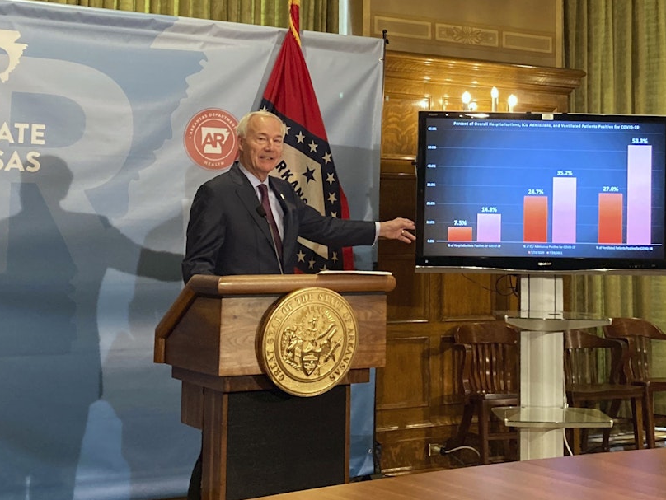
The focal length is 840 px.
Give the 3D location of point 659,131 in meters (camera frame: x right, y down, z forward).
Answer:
(1.52, -0.55, 3.92)

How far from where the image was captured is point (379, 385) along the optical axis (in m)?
5.29

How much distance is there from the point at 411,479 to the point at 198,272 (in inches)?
83.3

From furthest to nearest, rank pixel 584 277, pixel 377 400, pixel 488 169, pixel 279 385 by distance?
pixel 584 277, pixel 377 400, pixel 488 169, pixel 279 385

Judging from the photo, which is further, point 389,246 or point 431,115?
point 389,246

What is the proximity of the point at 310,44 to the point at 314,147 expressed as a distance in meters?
0.58

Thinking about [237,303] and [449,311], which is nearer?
[237,303]

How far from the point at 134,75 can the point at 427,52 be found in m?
2.21

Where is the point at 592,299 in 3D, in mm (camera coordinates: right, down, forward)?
(1974, 376, 6420)

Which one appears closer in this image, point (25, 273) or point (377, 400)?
point (25, 273)

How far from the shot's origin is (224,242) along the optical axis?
3.17 meters

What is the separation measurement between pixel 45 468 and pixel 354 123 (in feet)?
7.88

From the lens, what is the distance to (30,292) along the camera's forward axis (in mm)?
4063

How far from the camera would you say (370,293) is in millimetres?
2519

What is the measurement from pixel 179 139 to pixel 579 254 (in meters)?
2.08

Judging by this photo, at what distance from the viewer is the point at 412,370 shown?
541 cm

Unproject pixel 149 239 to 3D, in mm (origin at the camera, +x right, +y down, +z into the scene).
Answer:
(-934, -55, 4306)

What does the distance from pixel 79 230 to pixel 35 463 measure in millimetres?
1140

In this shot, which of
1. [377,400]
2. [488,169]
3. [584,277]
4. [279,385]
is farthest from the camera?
[584,277]

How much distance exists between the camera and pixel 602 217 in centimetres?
390

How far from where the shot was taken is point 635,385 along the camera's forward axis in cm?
547

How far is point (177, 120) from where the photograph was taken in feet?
14.4

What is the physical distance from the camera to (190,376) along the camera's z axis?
251 cm
